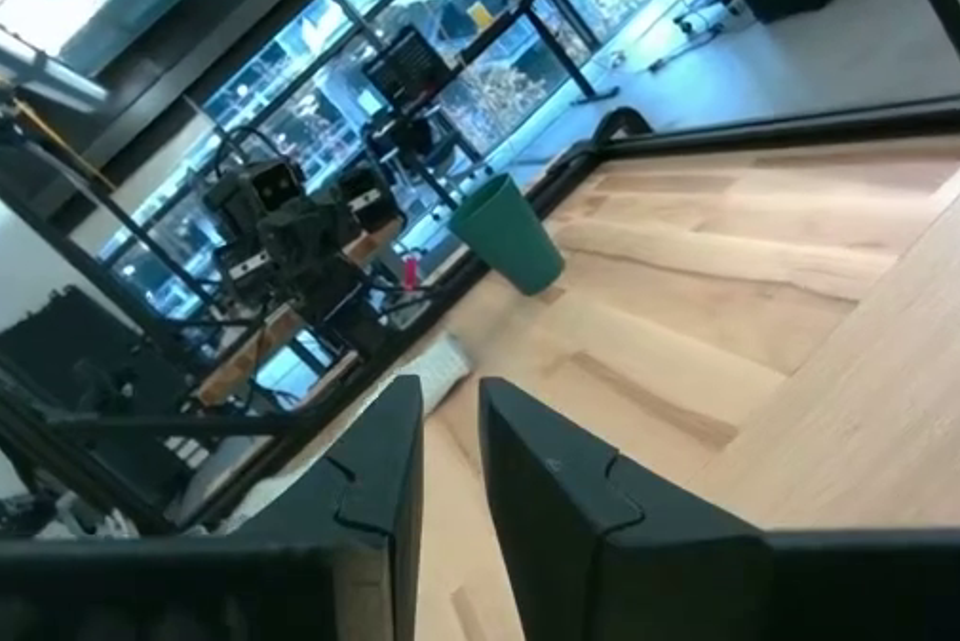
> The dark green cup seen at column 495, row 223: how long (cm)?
12.3 cm
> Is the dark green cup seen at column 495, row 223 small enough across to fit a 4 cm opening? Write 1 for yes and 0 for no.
0
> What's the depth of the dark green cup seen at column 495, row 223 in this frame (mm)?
598 mm
